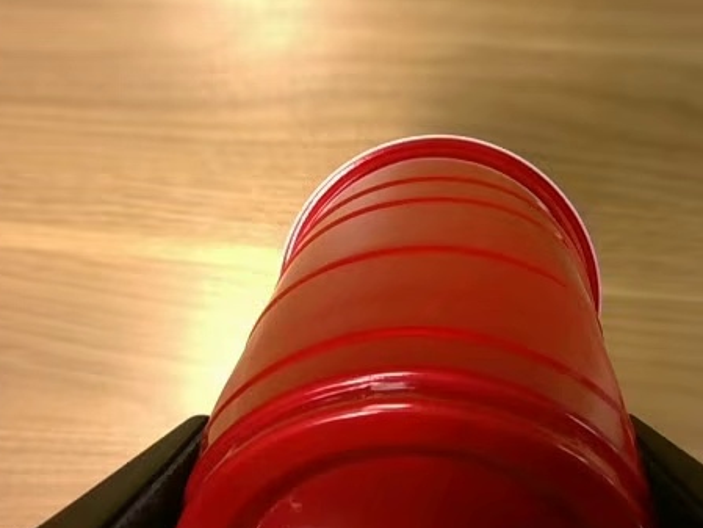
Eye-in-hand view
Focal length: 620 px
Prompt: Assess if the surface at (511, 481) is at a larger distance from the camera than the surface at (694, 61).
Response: no

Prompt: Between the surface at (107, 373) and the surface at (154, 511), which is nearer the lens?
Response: the surface at (154, 511)

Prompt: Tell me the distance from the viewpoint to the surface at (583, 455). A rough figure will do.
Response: 0.06 metres

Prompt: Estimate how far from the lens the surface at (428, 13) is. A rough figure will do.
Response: 0.27 metres

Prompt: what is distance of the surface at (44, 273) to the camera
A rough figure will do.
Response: 0.30 metres

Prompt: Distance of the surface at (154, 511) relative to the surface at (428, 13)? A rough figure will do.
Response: 0.25 metres

